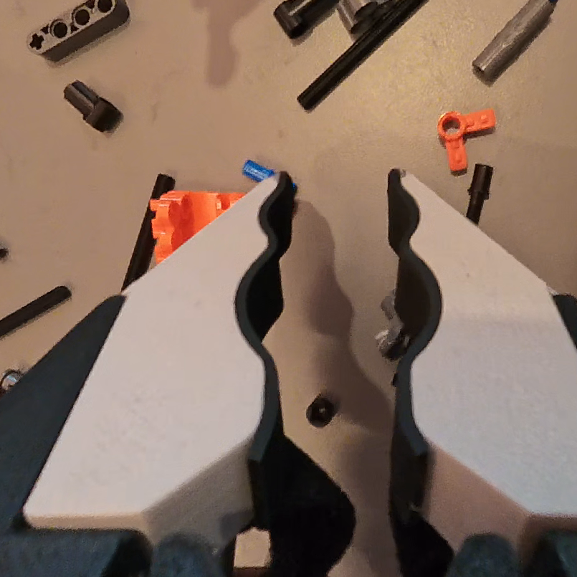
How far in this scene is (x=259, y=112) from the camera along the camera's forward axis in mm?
167

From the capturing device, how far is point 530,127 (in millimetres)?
148

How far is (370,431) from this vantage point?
0.552 ft

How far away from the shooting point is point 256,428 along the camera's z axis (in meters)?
0.075

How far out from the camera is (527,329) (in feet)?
0.278

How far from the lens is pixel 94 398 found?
8.0 cm

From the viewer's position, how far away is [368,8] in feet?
0.477

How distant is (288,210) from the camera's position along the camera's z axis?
0.128 meters

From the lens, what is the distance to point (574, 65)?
143 millimetres
